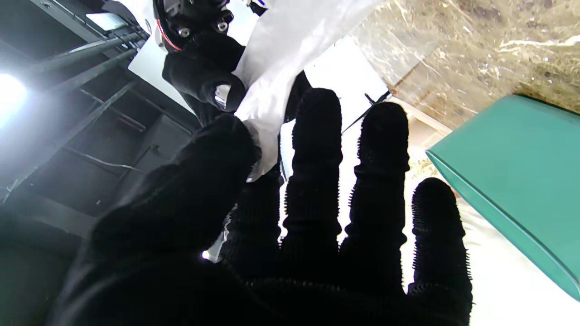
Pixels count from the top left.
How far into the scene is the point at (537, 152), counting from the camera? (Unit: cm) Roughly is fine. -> Looks like 29 cm.
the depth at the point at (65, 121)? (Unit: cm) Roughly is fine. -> It's roughly 224 cm from the lens.
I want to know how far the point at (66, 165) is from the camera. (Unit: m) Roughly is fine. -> Estimated at 2.28 m.
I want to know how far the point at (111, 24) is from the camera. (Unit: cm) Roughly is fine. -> Its depth is about 309 cm.
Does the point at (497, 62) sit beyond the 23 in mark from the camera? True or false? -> false
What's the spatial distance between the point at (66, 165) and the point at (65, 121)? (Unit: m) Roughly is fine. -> Close to 0.40 m.
